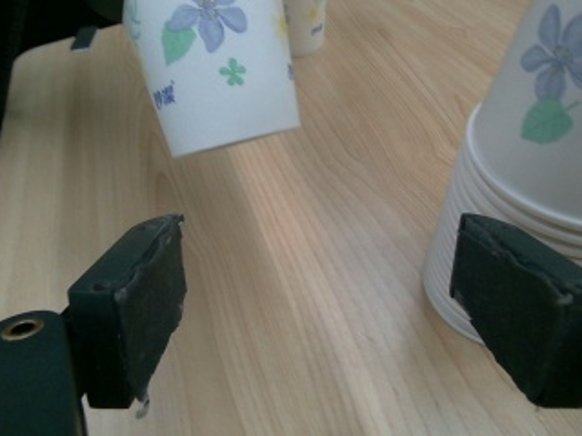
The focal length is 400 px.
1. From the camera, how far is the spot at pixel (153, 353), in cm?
7.7 cm
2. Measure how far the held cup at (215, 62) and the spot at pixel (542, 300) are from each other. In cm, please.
11.5 cm
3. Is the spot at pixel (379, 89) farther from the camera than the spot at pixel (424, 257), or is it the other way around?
the spot at pixel (379, 89)
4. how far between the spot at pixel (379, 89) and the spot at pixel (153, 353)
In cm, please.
28.4 cm
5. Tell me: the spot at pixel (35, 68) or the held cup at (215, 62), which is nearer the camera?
the held cup at (215, 62)
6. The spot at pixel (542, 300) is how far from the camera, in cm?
6.9 cm
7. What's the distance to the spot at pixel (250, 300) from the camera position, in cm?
21.2 cm
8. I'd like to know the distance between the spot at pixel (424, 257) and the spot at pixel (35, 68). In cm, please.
41.2 cm
